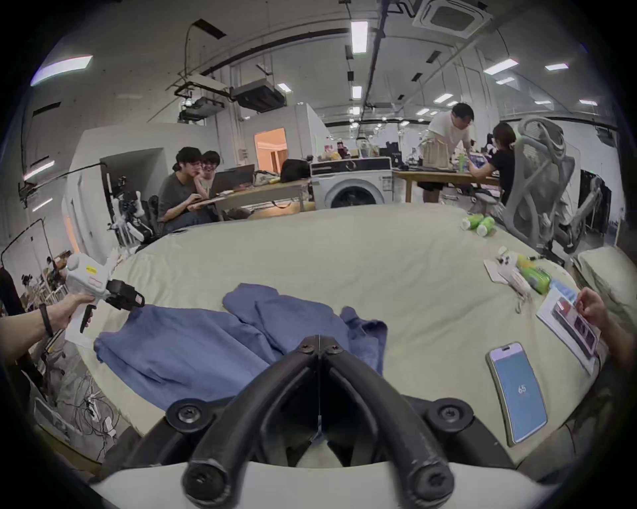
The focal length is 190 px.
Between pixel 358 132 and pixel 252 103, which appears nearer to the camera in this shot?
pixel 252 103

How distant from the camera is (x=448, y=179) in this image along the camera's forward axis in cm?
109.7

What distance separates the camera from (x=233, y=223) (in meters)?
1.069

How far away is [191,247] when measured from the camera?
0.744m

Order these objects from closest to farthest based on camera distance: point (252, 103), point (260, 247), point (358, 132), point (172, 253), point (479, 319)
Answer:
point (479, 319)
point (260, 247)
point (172, 253)
point (252, 103)
point (358, 132)

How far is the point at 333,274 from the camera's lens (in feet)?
1.378

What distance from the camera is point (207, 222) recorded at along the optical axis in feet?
4.516

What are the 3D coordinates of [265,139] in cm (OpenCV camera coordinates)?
(-176.8, -388.2, 540.5)

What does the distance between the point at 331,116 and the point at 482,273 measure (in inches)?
329.59

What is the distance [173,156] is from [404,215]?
5599 millimetres

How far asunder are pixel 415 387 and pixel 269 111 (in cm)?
699.0

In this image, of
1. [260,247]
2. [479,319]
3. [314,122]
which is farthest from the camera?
[314,122]

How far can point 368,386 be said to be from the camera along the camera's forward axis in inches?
2.51

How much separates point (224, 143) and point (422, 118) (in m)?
8.029

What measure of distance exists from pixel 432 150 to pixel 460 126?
1.956ft

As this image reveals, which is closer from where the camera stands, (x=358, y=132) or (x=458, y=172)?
(x=458, y=172)

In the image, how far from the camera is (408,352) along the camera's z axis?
0.707 ft

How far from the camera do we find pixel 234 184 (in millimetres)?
1399

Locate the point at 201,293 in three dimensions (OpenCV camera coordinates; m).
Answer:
(-0.288, 0.096, 0.403)

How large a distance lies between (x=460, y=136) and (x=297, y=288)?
1978mm

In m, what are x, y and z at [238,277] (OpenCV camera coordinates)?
(-0.205, 0.060, 0.457)

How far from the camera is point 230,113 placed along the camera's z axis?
4493 mm

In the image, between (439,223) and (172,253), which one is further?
(172,253)
